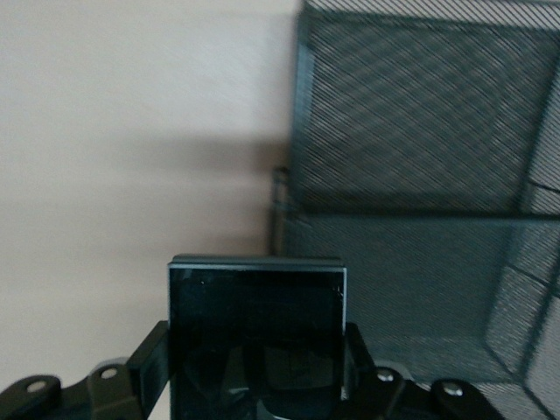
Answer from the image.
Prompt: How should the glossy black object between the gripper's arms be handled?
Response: Gently, without scratching its surface

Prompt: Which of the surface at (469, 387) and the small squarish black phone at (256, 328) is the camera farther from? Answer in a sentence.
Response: Checking the surface at (469, 387) against the small squarish black phone at (256, 328), the farther from the camera turns out to be the small squarish black phone at (256, 328).

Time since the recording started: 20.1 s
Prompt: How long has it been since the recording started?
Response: It has been 20.1 seconds since the recording started.

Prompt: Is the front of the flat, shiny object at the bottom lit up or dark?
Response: Dark

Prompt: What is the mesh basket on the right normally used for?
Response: It is normally used for storing and organising things.

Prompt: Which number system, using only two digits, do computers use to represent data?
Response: Binary

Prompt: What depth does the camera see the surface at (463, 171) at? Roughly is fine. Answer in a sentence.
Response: Seen from the camera, the surface at (463, 171) lies at a depth of 0.33 m.

